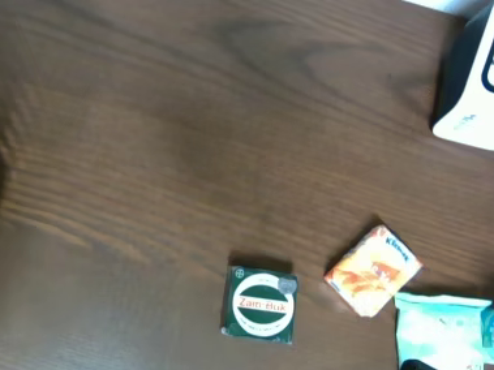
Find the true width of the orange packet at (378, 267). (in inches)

2.9 in.

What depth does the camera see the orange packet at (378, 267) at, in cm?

38.9 cm.

